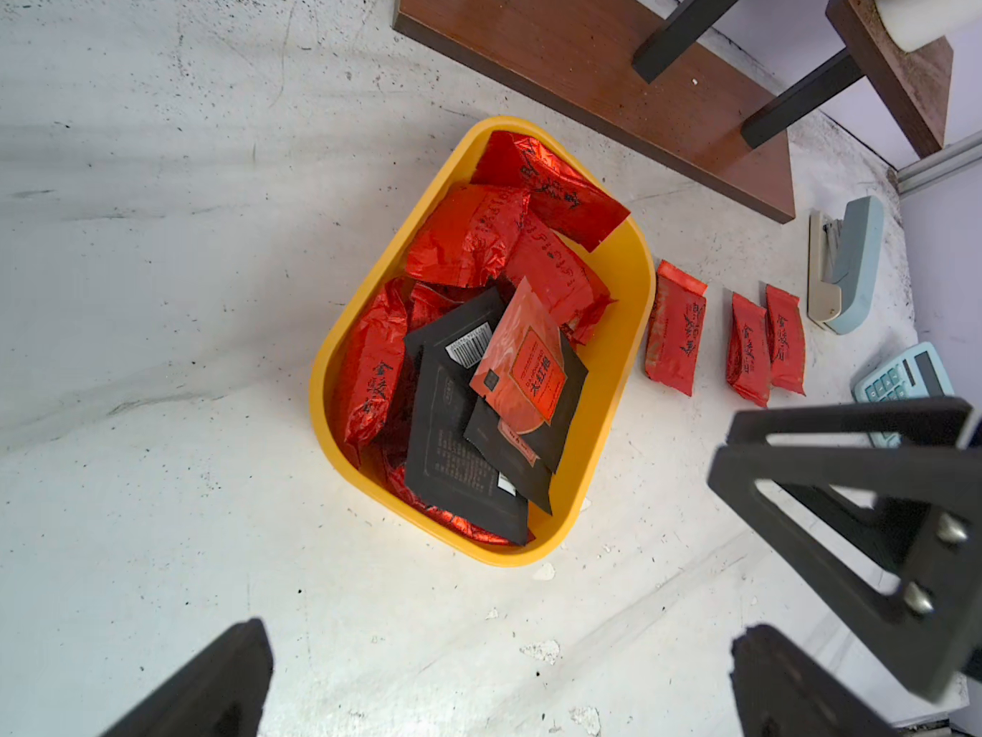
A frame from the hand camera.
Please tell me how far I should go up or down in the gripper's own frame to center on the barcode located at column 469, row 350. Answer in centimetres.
Down 2.3 cm

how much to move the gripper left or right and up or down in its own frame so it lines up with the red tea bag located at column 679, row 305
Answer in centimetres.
Right 15.4 cm and down 5.2 cm

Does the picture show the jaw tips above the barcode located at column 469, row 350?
No

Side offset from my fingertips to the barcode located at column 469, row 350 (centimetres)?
Left 2.2 cm

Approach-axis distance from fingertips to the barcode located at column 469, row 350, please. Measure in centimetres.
19.1 cm

